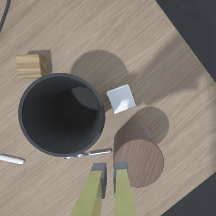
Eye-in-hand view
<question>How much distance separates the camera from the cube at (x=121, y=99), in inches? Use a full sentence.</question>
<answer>The range from the camera to the cube at (x=121, y=99) is 10.4 inches.</answer>
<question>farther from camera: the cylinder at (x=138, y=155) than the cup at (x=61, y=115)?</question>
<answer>no</answer>
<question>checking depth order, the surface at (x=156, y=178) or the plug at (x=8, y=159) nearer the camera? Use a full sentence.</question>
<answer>For the surface at (x=156, y=178) versus the plug at (x=8, y=159), closer to the camera is the surface at (x=156, y=178).</answer>
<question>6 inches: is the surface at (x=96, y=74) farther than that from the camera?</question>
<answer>yes</answer>
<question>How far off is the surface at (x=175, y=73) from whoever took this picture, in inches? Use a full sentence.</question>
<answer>In camera coordinates, the surface at (x=175, y=73) has a depth of 11.3 inches.</answer>
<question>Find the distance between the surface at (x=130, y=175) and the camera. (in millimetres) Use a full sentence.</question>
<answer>The depth of the surface at (x=130, y=175) is 220 millimetres.</answer>
